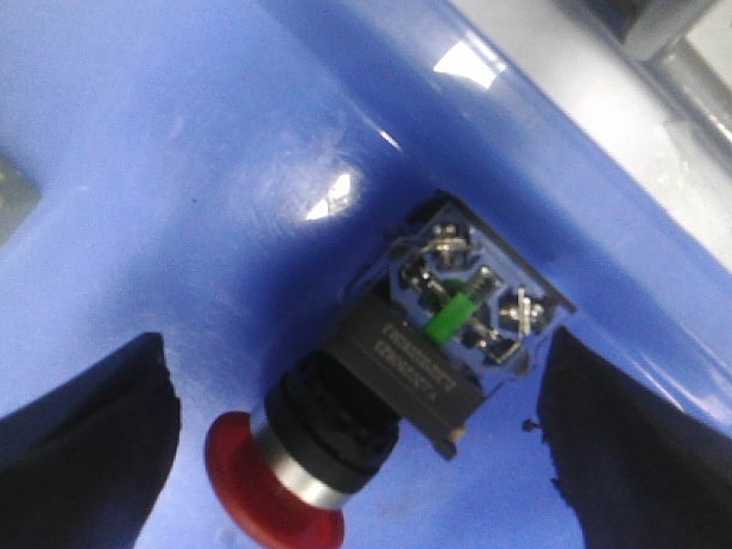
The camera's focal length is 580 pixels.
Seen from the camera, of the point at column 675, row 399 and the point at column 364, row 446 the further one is the point at column 675, row 399.
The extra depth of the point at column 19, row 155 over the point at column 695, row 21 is 26 mm.
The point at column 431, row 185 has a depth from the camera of 137 mm.
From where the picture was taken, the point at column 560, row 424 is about 107 mm away.
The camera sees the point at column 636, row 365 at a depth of 147 mm.
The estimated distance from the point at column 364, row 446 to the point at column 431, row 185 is 60 mm.
